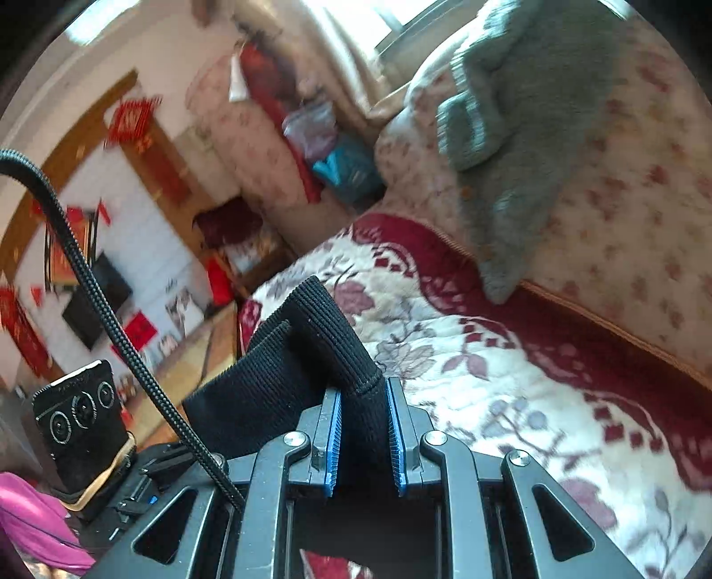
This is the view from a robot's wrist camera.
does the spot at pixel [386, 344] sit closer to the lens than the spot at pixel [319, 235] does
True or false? true
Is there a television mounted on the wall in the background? Yes, a dark flat screen is on the white wall.
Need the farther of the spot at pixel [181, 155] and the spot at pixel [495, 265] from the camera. the spot at pixel [181, 155]
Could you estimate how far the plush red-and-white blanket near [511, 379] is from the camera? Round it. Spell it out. twelve inches
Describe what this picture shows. A gripper holds a piece of black ribbed fabric in front of a floral sofa with a patterned cover, in a living room with red decorations on the far wall.
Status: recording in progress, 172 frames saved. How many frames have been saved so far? 172 frames
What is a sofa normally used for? It is used for sitting or lounging on.
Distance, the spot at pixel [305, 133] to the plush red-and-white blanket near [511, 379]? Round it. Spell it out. thirty-five inches
